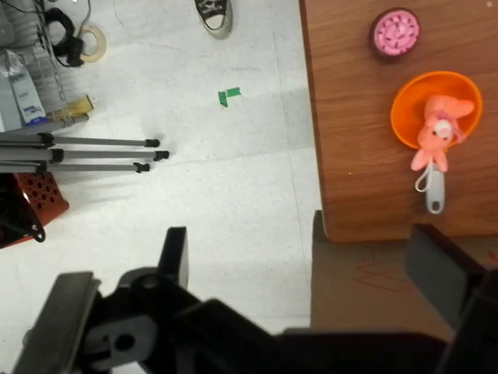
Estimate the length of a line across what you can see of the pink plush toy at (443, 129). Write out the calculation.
Physical span: about 7.4 cm
Edge pixels: (435, 163), (452, 96)
Span in pixels = sqrt((452 - 435)^2 + (163 - 96)^2) = 69 px
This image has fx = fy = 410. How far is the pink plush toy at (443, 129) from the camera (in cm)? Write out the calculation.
Depth = focal length * physical span / span in pixels = 410 * 7.4 / 69 = 44.0 cm
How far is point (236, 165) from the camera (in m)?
1.351
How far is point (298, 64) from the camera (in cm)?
121.0
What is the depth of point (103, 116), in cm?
140.6
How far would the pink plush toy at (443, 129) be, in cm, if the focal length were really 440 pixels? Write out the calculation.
Depth = focal length * physical span / span in pixels = 440 * 7.4 / 69 = 47.2 cm
